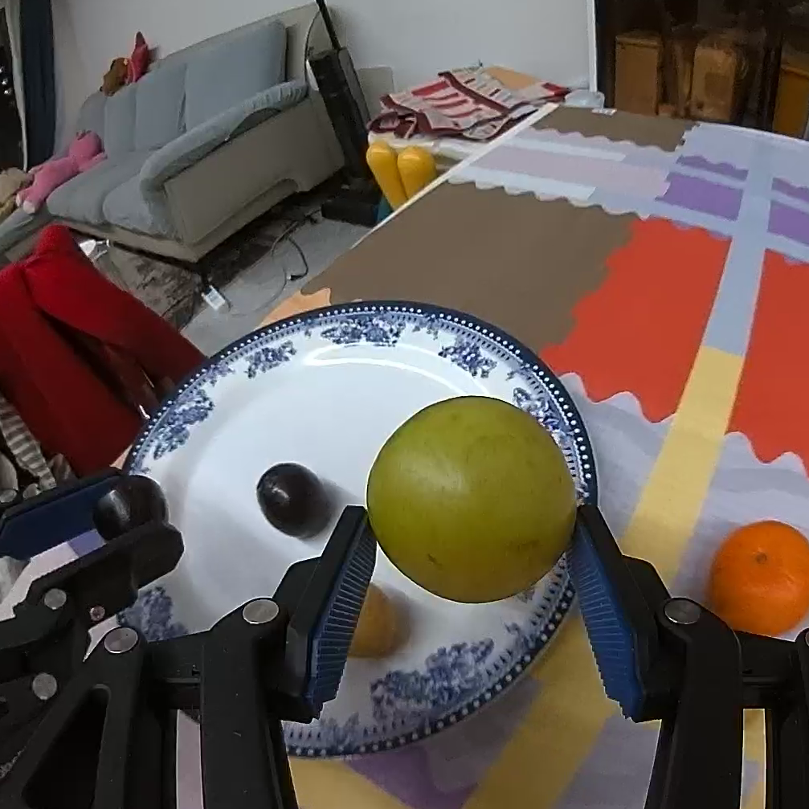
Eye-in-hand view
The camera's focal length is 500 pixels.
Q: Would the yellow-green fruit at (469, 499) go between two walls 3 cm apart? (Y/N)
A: N.
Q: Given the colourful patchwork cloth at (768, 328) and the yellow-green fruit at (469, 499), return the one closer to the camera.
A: The yellow-green fruit.
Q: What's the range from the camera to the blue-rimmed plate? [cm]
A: 23.9 cm.
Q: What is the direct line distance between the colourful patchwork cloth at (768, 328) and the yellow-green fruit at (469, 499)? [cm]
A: 22.5 cm.
